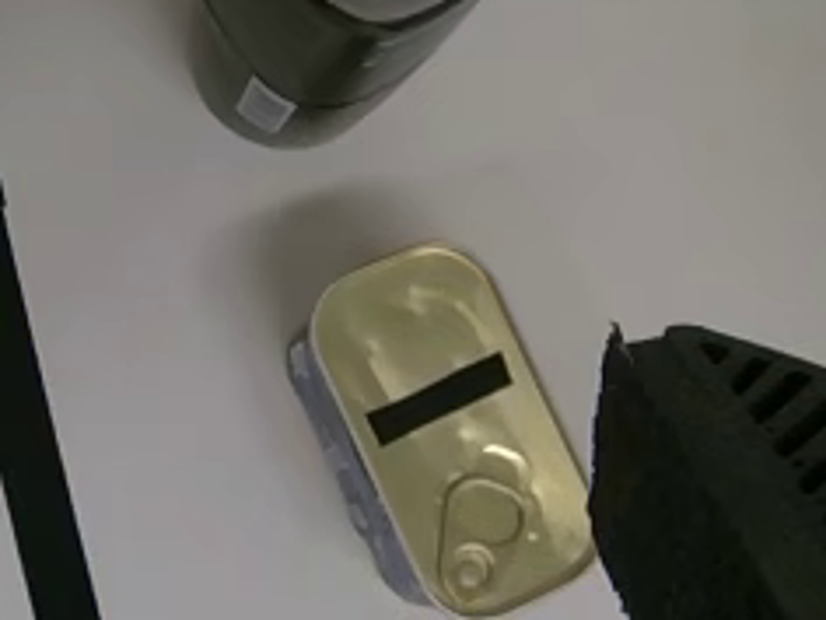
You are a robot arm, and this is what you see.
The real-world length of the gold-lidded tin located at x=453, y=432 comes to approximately 10 cm.
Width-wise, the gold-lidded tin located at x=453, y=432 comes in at 6 cm.
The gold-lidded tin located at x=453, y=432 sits 38 cm from the camera.
